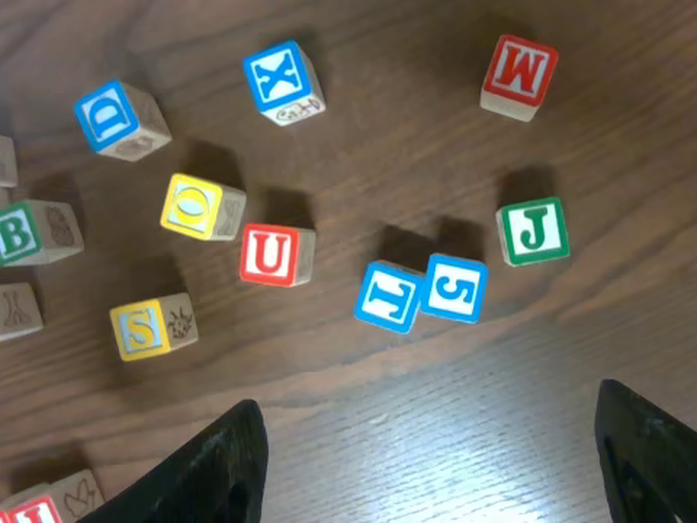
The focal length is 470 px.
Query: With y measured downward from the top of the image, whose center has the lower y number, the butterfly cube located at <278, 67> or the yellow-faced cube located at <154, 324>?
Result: the butterfly cube
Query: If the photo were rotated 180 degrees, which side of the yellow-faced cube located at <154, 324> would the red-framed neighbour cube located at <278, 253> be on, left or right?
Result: left
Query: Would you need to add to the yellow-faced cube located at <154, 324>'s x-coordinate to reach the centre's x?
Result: yes
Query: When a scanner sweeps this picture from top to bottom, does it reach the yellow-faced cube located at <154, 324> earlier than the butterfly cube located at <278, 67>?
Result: no
